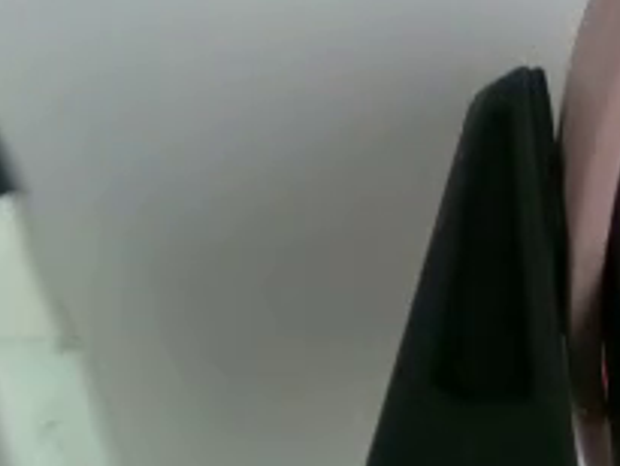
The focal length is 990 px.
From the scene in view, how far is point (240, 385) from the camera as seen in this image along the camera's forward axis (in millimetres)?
318

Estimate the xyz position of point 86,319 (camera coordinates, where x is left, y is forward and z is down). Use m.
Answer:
(0.065, 0.314, 0.025)

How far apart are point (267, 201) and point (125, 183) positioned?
0.152 ft

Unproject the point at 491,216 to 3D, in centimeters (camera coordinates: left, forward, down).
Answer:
(-1.7, 9.1, -0.1)

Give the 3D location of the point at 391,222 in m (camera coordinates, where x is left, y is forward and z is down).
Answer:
(-0.030, 0.355, -0.004)

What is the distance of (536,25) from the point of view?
1.349 feet

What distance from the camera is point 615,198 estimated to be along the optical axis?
0.088 m

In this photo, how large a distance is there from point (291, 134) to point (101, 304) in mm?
89

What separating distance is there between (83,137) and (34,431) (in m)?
0.097

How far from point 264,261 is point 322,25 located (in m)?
0.102

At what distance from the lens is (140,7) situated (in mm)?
363

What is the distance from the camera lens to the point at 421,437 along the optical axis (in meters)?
0.074

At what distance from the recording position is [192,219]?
0.336 meters

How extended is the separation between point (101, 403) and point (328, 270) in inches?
3.29

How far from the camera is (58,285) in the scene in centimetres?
31.6

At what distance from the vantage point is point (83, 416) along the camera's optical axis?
295 millimetres

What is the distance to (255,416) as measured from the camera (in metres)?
0.315

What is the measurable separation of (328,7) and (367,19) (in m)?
0.016
